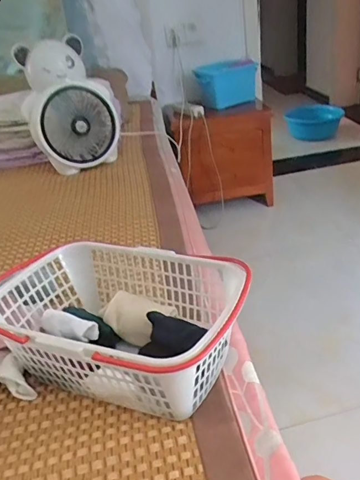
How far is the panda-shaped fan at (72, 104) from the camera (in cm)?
112.8
